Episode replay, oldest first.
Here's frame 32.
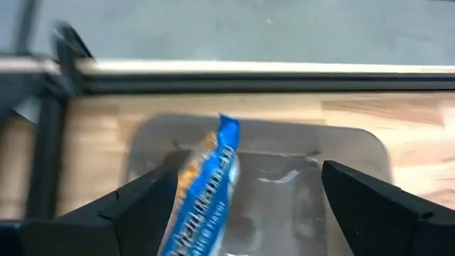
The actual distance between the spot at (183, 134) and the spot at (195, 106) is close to 1.3 inches.
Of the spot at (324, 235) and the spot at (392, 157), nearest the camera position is the spot at (324, 235).
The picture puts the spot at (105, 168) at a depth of 8.7 inches.
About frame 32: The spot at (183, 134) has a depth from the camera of 9.5 inches.
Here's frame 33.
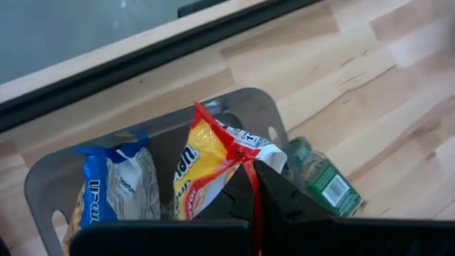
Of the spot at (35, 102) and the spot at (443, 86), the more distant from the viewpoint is the spot at (443, 86).
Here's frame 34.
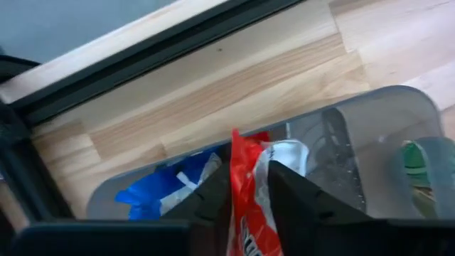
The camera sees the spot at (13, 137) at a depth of 6.7 inches.
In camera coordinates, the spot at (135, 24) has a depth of 7.4 inches.
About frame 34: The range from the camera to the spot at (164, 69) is 7.6 inches.
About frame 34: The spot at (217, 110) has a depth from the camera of 7.8 inches.
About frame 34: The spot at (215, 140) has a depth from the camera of 7.9 inches.
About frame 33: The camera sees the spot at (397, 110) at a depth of 13.2 inches.
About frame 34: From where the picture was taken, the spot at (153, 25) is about 7.3 inches away.
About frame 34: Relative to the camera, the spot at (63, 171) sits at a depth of 8.0 inches.
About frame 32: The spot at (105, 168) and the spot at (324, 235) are 9.0 inches apart.
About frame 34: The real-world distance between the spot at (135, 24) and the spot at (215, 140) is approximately 4.6 inches.
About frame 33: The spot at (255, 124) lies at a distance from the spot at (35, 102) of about 8.9 inches.
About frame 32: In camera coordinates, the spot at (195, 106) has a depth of 9.9 inches.
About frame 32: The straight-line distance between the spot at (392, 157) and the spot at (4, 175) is 15.9 inches.
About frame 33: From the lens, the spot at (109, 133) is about 9.6 inches away.
